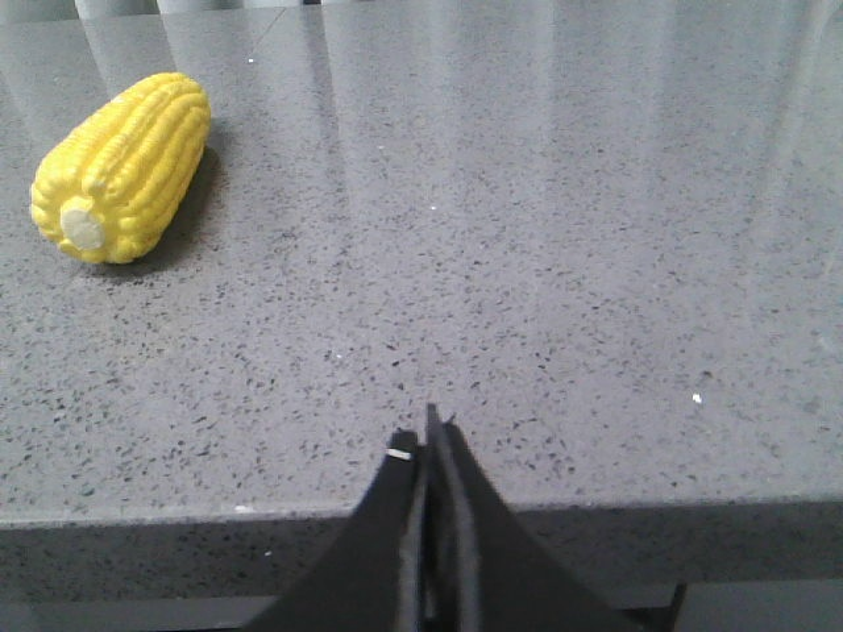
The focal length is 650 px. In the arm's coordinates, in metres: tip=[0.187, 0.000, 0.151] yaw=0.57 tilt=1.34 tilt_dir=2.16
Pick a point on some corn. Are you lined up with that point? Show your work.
Corn: pixel (109, 187)
Spot straight below the gripper: (454, 625)
Gap right in the image ≈ -0.119 m
Gap up in the image ≈ 0.148 m
Image right, in the arm's axes = (cos(yaw), sin(yaw)) = (cos(0.57), sin(0.57)) = (0.842, 0.540)
Image up, in the arm's axes = (-sin(yaw), cos(yaw)) = (-0.540, 0.842)
Move = gap right * image right + gap up * image up = -0.119 * (0.842, 0.540) + 0.148 * (-0.540, 0.842) = (-0.180, 0.060) m
Goal = tip + move = (0.187, 0.000) + (-0.180, 0.060) = (0.007, 0.060) m
Distance to move = sqrt((-0.180)^2 + 0.060^2) = 0.190 m
Lined up (within 0.02 m)? 0.190 >= 0.02, so no
